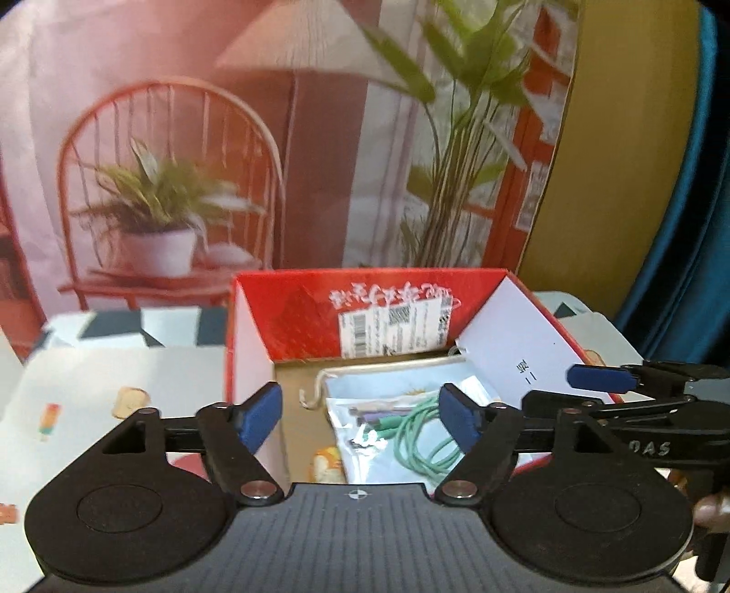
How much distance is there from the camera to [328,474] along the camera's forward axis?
256 mm

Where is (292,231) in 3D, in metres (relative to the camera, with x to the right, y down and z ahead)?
(-0.108, -0.122, 0.550)

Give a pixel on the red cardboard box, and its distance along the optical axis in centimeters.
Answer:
(292,315), 33.2 centimeters

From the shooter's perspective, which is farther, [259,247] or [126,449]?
[259,247]

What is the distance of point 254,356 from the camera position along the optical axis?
290 mm

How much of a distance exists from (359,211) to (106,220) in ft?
1.444

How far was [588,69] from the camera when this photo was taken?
0.407 metres

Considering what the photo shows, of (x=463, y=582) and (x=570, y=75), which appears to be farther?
(x=570, y=75)

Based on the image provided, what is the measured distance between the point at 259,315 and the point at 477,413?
0.863ft

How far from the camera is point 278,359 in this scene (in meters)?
0.363

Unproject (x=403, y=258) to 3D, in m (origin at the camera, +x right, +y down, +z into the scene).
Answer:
(0.086, -0.085, 0.629)

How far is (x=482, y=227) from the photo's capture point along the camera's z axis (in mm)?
606

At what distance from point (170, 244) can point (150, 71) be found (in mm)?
291

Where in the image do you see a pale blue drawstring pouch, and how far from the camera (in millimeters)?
(393,379), 360 millimeters

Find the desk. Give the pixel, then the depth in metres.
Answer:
(114, 370), 0.329 metres

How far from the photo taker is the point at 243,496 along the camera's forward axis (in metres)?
0.056

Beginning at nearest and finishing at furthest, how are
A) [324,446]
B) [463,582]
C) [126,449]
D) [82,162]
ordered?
[463,582] < [126,449] < [324,446] < [82,162]

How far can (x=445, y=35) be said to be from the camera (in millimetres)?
390

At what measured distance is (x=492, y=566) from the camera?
1.49 inches

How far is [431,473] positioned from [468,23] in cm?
61.3
